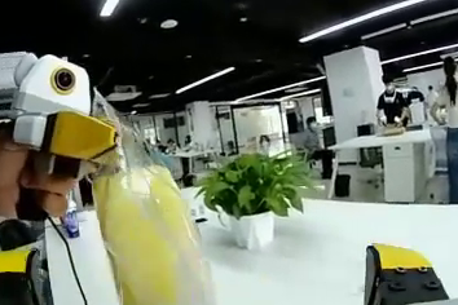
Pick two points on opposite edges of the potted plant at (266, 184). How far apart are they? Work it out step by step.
Physical size ≈ 31.1 cm
Edges: (228, 217), (300, 156)
Size in pixels = sqrt((300 - 228)^2 + (217 - 156)^2) = 94 px
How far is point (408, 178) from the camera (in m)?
2.387
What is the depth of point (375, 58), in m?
4.975
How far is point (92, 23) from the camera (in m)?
3.135
